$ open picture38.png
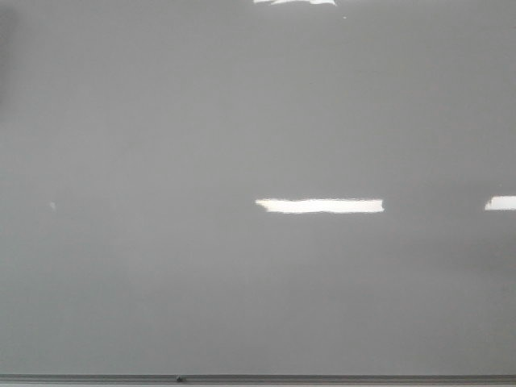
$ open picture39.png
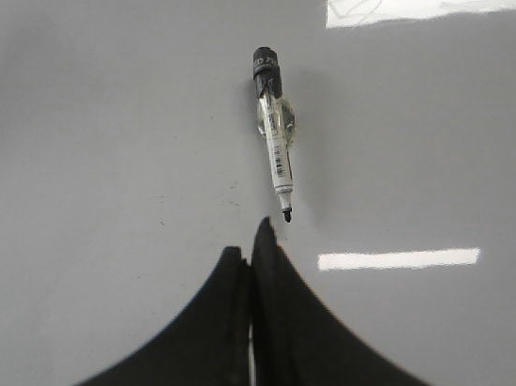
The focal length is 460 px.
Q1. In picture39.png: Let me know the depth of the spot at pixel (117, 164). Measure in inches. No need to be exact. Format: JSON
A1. {"estimate_in": 15}

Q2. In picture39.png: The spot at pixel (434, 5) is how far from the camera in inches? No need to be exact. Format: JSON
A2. {"estimate_in": 15}

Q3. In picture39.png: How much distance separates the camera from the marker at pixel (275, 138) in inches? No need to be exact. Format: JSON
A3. {"estimate_in": 14}

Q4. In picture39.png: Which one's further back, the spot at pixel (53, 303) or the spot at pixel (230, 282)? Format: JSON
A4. {"estimate": "spot at pixel (53, 303)"}

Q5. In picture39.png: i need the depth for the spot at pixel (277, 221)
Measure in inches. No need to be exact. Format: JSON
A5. {"estimate_in": 14}

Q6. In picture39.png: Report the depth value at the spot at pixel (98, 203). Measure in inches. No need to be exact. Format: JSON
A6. {"estimate_in": 14}

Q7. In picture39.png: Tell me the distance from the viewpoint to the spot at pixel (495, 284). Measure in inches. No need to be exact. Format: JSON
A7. {"estimate_in": 13}

